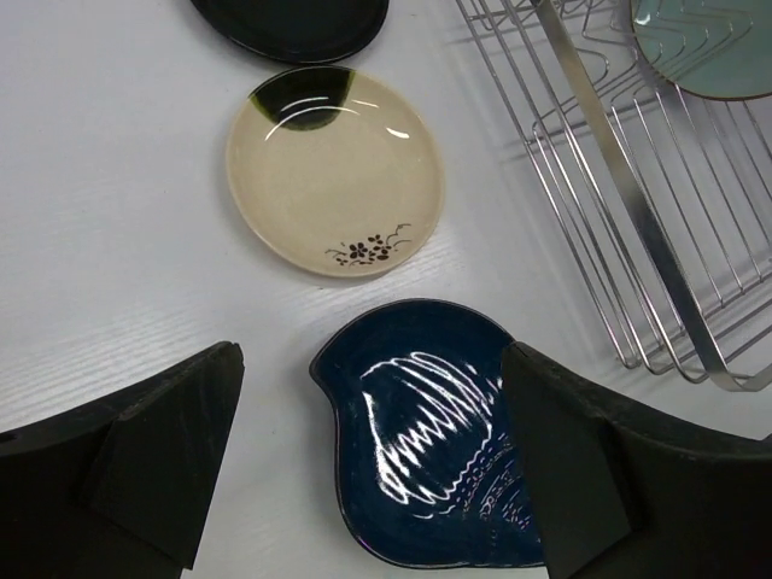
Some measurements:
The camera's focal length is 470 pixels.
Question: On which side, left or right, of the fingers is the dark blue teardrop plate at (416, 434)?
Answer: Right.

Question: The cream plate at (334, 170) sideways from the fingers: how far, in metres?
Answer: Left by 0.032 m.

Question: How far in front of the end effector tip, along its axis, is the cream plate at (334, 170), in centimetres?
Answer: 19.6 cm.

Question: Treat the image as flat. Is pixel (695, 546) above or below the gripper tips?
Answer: Below.

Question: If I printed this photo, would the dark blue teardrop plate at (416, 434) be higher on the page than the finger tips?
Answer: No.

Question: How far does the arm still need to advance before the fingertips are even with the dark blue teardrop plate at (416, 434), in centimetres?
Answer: 3.9 cm.

